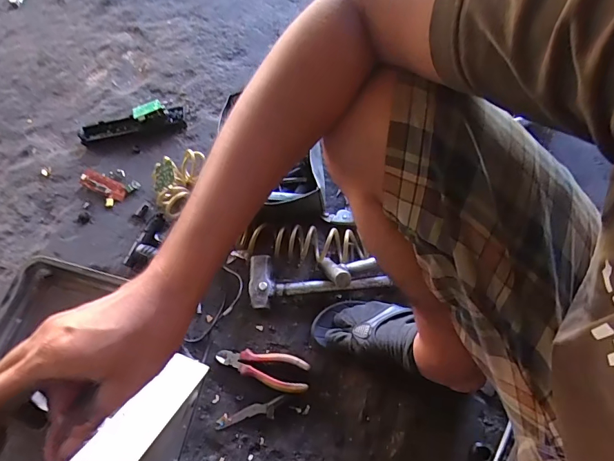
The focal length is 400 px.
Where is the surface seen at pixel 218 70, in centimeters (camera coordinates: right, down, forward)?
(-24.3, -43.7, 109.5)

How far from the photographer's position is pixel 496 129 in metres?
0.328

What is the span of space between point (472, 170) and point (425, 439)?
524mm

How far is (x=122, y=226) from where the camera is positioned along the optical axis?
2.948ft

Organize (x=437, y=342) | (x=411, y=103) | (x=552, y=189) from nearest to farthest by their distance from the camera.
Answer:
(x=411, y=103) → (x=552, y=189) → (x=437, y=342)

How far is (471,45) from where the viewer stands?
24.6cm

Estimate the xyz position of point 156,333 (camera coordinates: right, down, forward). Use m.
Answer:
(-0.109, 0.075, 0.290)

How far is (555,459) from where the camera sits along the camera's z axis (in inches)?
14.63

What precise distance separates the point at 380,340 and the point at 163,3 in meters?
1.177

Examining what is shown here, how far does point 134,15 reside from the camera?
1.215 m

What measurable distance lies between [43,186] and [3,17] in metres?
0.688

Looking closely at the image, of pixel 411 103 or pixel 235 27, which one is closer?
pixel 411 103

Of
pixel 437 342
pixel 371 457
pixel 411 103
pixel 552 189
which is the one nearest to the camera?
pixel 411 103

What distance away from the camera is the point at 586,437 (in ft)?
0.912

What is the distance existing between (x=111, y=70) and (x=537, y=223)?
116.6cm

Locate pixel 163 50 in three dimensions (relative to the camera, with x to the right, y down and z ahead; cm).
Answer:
(-40.5, -50.9, 112.8)

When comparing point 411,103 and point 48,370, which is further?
point 411,103

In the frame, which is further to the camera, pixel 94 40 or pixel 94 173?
pixel 94 40

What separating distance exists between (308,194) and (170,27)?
757 millimetres

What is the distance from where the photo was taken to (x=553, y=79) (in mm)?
226

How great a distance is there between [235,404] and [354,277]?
0.317 meters

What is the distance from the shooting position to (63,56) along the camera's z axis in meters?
1.148

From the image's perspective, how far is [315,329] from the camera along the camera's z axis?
0.731 metres
